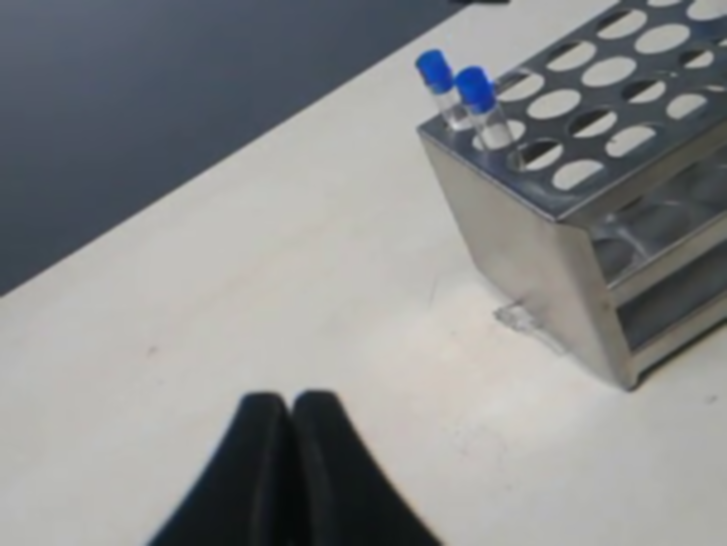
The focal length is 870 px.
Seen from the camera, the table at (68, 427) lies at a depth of 509 mm.
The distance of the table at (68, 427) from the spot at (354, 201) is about 224 mm.
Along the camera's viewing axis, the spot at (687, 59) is 369 mm out.
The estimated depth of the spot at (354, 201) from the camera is 565 mm.
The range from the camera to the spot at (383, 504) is 90 mm.
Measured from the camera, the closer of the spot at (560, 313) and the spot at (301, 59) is the spot at (560, 313).
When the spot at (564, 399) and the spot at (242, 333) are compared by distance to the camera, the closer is the spot at (564, 399).
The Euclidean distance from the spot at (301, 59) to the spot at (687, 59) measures 728 mm.
